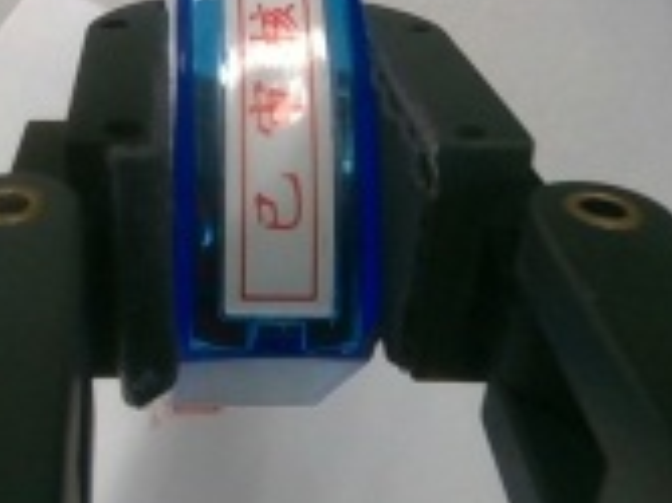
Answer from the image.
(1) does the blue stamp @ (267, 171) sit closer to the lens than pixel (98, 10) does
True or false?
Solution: True.
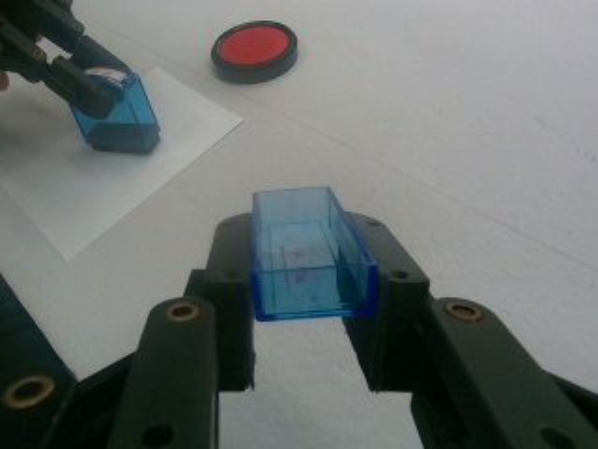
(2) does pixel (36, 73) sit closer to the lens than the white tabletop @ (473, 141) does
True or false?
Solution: True.
